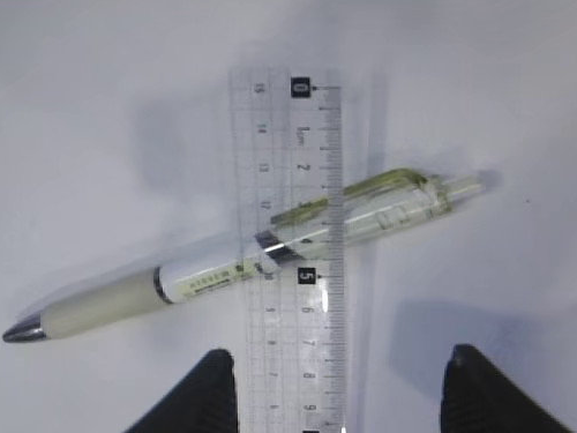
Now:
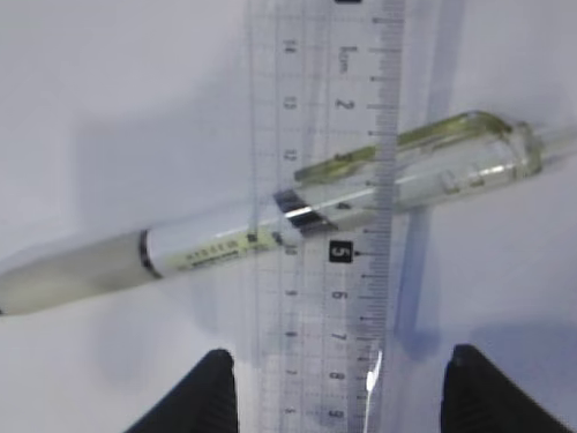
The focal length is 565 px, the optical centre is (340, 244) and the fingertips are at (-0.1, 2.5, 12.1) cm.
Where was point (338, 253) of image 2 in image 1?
[305, 277]
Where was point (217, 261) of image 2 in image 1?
[214, 288]
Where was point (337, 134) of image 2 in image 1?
[299, 188]
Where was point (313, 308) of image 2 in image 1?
[288, 321]
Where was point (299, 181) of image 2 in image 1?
[274, 224]
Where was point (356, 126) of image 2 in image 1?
[312, 182]
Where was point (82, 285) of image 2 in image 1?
[110, 312]
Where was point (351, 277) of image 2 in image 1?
[315, 295]
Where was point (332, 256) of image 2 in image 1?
[301, 280]
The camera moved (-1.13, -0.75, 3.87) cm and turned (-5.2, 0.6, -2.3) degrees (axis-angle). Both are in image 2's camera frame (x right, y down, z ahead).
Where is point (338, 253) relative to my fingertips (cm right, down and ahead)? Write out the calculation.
Match in image 1: (305, 277)
Lens distortion: small
Without the rotation = (305, 277) rotated by (5.2, -0.6, 2.3) degrees = (299, 224)
Disparity in x = 299 - 338 = -39 px
Pixels from centre = 299 - 340 = -41 px
Depth = (focal length * move right - pixels from centre * move ahead) / disparity = (565 * (-1.13) - (-41) * 3.87) / (-39) = (-638.45 - (-158.67)) / (-39) = -479.78 / (-39) = 12.3 cm
Right of the camera = (x - centre x) * depth / focal length = (338 - 340) * 12.3 / 565 = 0.0 cm
Down from the camera = (y - centre y) * depth / focal length = (253 - 244) * 12.3 / 565 = 0.2 cm
From the fingertips = (right, down, depth) - fingertips = (0.0, 0.2, 12.3) - (-0.1, 2.5, 12.1) = (0.1, -2.3, 0.2) cm
Would closing now pinch that exact spot? no
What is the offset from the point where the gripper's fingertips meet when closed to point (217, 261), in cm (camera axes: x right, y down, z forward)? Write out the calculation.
Match in image 1: (214, 288)
Lens distortion: small
Without the rotation = (214, 288) rotated by (5.2, -0.6, 2.3) degrees = (207, 231)
Disparity in y = 231 - 261 = -30 px
Pixels from centre = 231 - 244 = -13 px
Depth = (focal length * move down - pixels from centre * move ahead) / disparity = (565 * (-0.75) - (-13) * 3.87) / (-30) = (-423.75 - (-50.31)) / (-30) = -373.44 / (-30) = 12.4 cm
Right of the camera = (x - centre x) * depth / focal length = (217 - 340) * 12.4 / 565 = -2.7 cm
Down from the camera = (y - centre y) * depth / focal length = (261 - 244) * 12.4 / 565 = 0.4 cm
From the fingertips = (right, down, depth) - fingertips = (-2.7, 0.4, 12.4) - (-0.1, 2.5, 12.1) = (-2.6, -2.1, 0.3) cm
Would closing now pinch that exact spot? maybe
